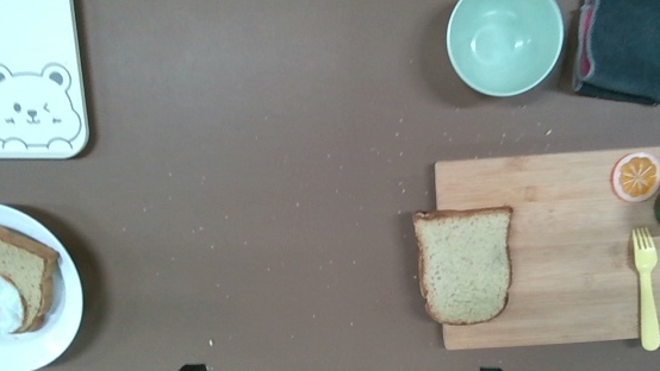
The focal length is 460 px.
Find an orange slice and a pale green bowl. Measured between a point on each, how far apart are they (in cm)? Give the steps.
Orange slice: at (635, 176), depth ≈ 53.1 cm
Pale green bowl: at (506, 21), depth ≈ 50.2 cm
Offset across the image ≈ 23.0 cm
Depth offset = 53.1 - 50.2 = 2.9 cm
Total distance = √(offset across the image² + depth offset²) = √(23.0² + 2.9²) = 23.2 cm
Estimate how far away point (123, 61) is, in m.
0.542
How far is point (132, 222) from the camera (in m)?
0.579
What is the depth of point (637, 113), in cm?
53.6
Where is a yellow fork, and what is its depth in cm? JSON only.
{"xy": [646, 257], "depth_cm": 54.1}
